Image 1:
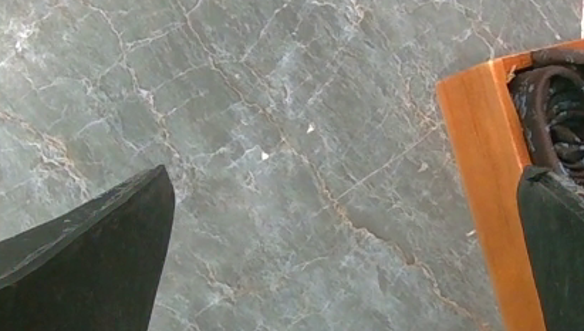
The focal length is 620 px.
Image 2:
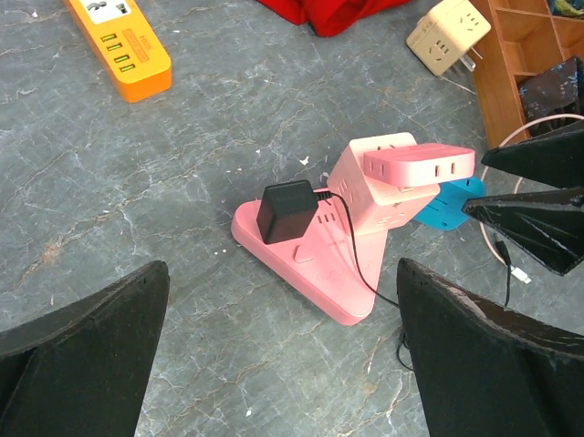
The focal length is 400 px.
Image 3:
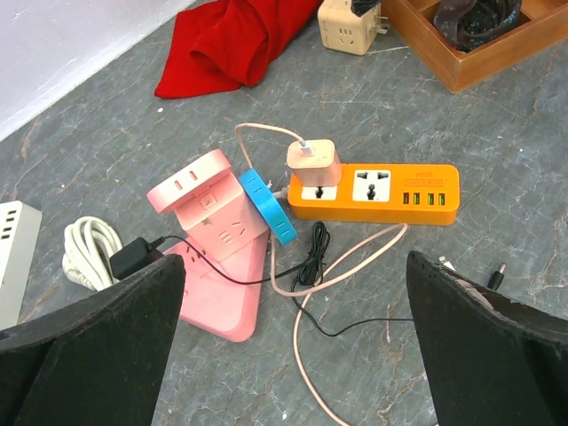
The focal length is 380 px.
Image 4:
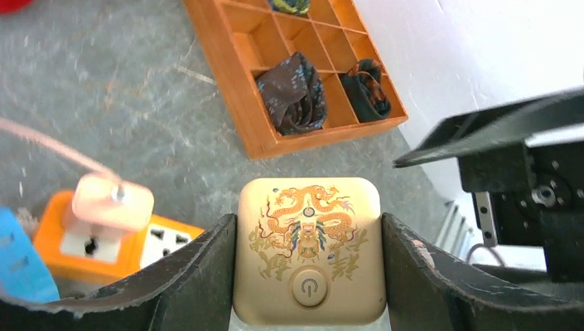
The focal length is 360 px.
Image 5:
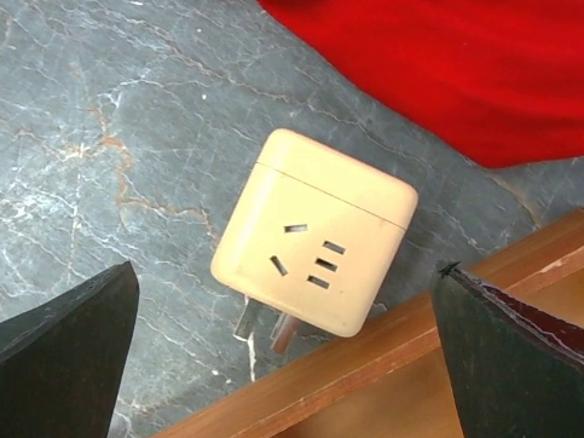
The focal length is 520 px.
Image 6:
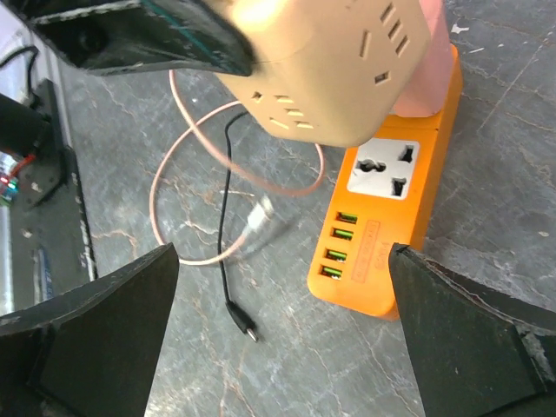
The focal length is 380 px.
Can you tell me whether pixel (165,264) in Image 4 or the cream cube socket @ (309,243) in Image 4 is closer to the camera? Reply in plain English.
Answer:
Pixel (165,264) in Image 4 is the nearer one.
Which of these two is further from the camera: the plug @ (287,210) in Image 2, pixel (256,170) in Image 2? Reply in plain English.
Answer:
The more distant is pixel (256,170) in Image 2.
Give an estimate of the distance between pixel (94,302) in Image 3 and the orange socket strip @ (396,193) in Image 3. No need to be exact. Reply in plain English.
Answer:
~30 centimeters
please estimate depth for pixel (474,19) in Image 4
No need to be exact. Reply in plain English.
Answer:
I'd say 59 centimeters.
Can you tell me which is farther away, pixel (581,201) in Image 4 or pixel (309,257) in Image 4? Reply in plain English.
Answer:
That would be pixel (581,201) in Image 4.
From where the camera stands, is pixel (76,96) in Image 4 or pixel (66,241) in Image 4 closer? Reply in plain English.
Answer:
Pixel (66,241) in Image 4, I think.
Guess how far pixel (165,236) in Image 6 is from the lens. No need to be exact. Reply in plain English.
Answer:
I'd say 32 centimeters.
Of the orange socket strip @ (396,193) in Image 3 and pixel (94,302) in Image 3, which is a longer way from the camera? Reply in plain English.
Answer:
The orange socket strip @ (396,193) in Image 3, by depth.
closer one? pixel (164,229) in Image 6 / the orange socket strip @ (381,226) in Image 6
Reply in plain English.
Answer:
The orange socket strip @ (381,226) in Image 6 is nearer the lens.
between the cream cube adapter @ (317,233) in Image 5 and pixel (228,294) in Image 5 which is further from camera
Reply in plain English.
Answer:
Pixel (228,294) in Image 5 is farther.
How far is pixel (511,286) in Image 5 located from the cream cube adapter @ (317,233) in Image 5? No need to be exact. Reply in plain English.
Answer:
That's roughly 7 centimeters.
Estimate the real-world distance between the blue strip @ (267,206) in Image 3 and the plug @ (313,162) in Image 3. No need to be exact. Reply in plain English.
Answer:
Roughly 6 centimeters in a straight line.
